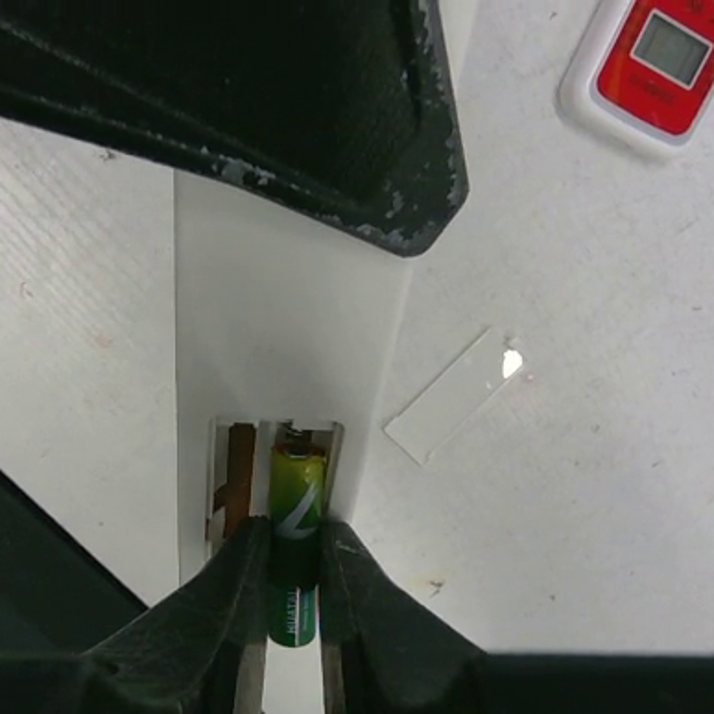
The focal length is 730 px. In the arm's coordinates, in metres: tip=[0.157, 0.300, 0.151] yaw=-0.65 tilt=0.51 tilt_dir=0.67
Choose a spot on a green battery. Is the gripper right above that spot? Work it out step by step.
Green battery: pixel (299, 462)
Spot straight below the gripper: (291, 531)
Offset right in the image ≈ 0.001 m
Offset up in the image ≈ 0.018 m
Image right, in the arm's axes = (cos(yaw), sin(yaw)) = (cos(-0.65), sin(-0.65)) = (0.796, -0.605)
Image up, in the arm's axes = (-sin(yaw), cos(yaw)) = (0.605, 0.796)
Move = offset right × image right + offset up × image up = 0.001 × (0.796, -0.605) + 0.018 × (0.605, 0.796) = (0.012, 0.014) m
New position = tip + move = (0.157, 0.300) + (0.012, 0.014) = (0.169, 0.314) m
Distance to move = √(0.012² + 0.014²) = 0.018 m
Lined up (within 0.02 m)? 0.018 < 0.02, so yes
